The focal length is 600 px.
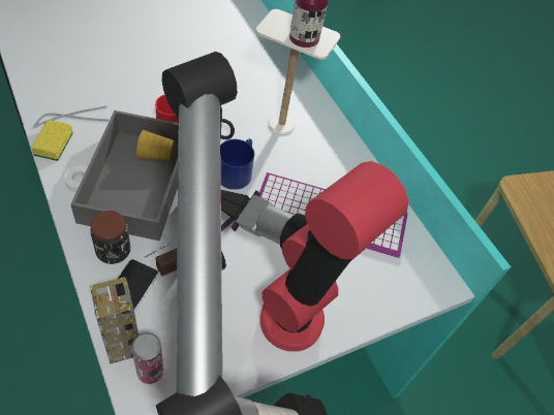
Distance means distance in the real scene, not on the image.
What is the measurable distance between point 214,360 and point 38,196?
68.31 inches

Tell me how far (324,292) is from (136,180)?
60.5cm

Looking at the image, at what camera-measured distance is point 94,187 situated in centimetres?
141.8

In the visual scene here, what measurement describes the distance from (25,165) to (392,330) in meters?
1.63

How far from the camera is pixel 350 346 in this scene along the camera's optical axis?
1264 millimetres

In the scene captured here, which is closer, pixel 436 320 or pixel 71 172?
pixel 71 172

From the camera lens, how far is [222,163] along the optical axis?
140.4 centimetres

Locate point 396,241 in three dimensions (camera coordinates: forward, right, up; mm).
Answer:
(1414, 278, -78)

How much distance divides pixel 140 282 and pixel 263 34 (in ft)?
2.02

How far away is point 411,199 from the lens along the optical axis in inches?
58.44

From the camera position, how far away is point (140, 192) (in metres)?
1.43

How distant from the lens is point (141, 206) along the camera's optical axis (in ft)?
4.60

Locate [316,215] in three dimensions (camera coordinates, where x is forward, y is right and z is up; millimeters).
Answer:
(866, 57, -11)

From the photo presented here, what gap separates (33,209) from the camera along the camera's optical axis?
2.17 meters

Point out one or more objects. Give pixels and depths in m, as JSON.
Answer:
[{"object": "box", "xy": [115, 318], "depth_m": 1.028}, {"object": "mug", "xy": [236, 157], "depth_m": 1.500}, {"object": "bottle", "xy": [309, 11], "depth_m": 1.262}]

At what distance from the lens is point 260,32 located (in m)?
1.35

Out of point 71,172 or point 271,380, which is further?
point 71,172

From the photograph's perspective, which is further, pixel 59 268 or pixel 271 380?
pixel 59 268
